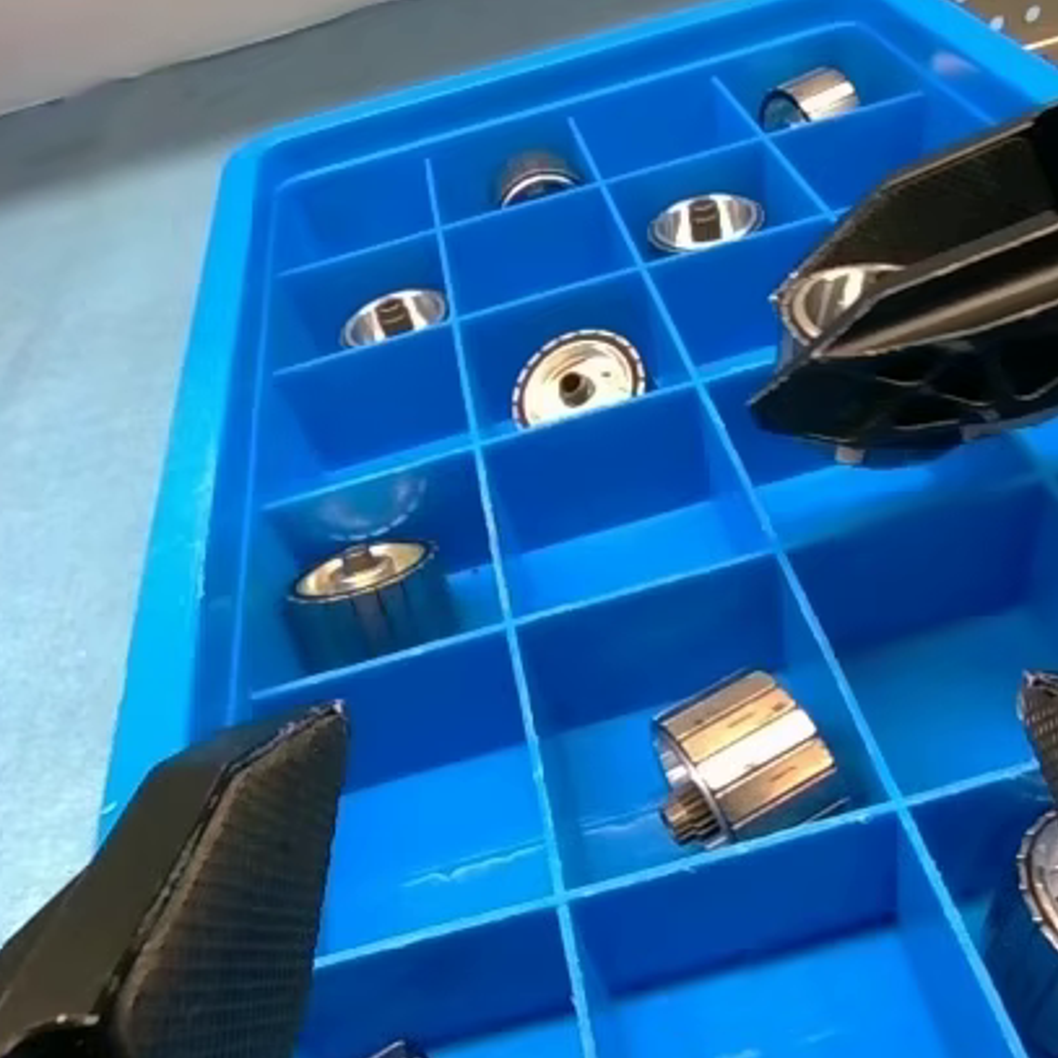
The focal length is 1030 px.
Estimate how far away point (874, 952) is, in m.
0.169
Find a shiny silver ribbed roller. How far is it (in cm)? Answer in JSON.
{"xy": [380, 599], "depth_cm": 21.3}
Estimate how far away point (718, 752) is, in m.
0.164
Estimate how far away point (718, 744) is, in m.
0.165
